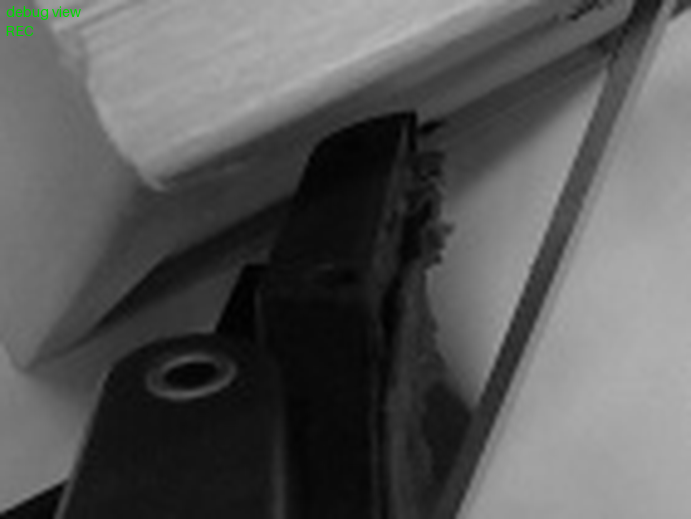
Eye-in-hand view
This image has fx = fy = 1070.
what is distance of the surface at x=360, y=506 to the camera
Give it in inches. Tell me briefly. Approximately 3.0 inches.
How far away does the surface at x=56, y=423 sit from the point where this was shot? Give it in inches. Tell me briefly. Around 6.2 inches.
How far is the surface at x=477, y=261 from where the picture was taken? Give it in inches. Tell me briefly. The depth is 6.9 inches.
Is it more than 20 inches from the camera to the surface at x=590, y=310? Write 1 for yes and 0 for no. 0
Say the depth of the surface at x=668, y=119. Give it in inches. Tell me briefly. Somewhere near 7.7 inches.
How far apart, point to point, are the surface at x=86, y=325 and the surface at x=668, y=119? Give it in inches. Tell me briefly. I get 4.5 inches.
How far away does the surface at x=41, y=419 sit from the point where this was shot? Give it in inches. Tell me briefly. Estimated at 6.2 inches.
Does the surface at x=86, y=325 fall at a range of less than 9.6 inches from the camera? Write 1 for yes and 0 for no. 1
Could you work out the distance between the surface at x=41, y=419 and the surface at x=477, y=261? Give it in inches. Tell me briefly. Somewhere around 2.8 inches.
